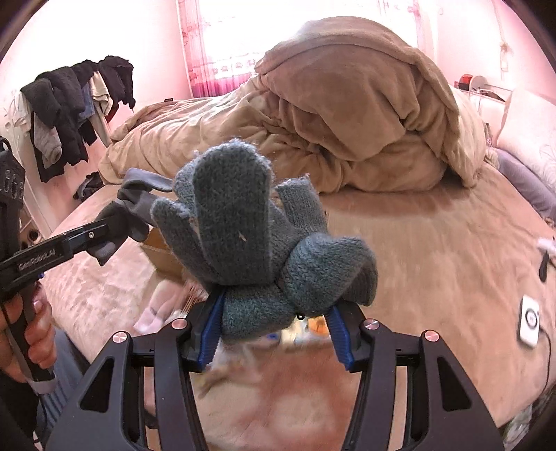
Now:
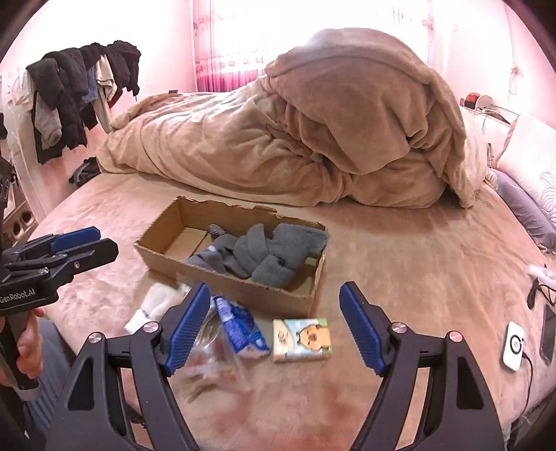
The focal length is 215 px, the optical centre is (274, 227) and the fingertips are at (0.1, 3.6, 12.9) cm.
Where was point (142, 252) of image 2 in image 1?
[148, 252]
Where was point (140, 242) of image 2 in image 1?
[146, 242]
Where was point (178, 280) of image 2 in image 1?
[183, 276]
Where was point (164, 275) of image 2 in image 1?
[170, 272]
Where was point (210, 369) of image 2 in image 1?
[218, 361]
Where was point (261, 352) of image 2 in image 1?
[271, 341]
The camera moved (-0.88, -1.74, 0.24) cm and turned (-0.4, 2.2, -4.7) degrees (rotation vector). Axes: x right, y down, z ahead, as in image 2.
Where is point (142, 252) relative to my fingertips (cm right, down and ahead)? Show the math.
Match in image 1: (148, 252)
Lens distortion: too large to triangulate
Depth by eye ≈ 25.7 cm
Right of the camera ≈ -18.4 cm
Down from the camera ≈ 3.4 cm
From the fingertips = (right, down, depth) - fingertips = (-18.4, 3.4, 25.7) - (0.1, 3.6, 12.9) = (-18.5, -0.2, 12.8) cm
Between the fingers? no
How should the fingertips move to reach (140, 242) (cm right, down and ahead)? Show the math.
Match in image 1: (146, 242)
Lens distortion: too large to triangulate
Depth by eye ≈ 26.7 cm
Right of the camera ≈ -19.3 cm
Down from the camera ≈ 2.2 cm
From the fingertips = (right, down, depth) - fingertips = (-19.3, 2.2, 26.7) - (0.1, 3.6, 12.9) = (-19.4, -1.4, 13.8) cm
Between the fingers? no
